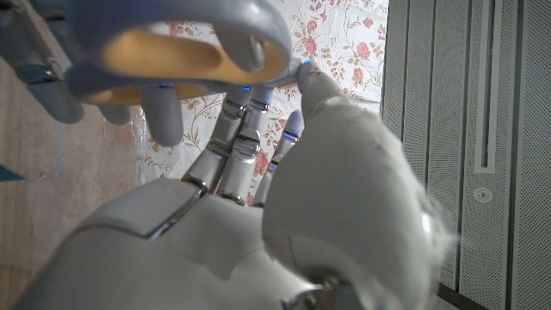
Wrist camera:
Tell me how far it is between the surface at [473, 164] and the surface at [339, 38]. Roughly is fine. Write numbers in words.
Answer:
One hundred one centimetres.
Tell me how far it is between the surface at [304, 50] and the surface at [455, 80]. Roughly is fine. Write numbers in words.
Answer:
One hundred eight centimetres.
Tell me how far it is between the surface at [430, 37] and the surface at [445, 186]. Roughly is fine. Write numbers in words.
Answer:
Ninety-three centimetres.
What's the distance to the surface at [445, 186] from the camera position? Roughly is fine. Write numbers in words.
Answer:
One hundred eighteen centimetres.
The surface at [185, 103] — depth? Roughly is fine. Write numbers in words.
Answer:
Fifty-nine centimetres.
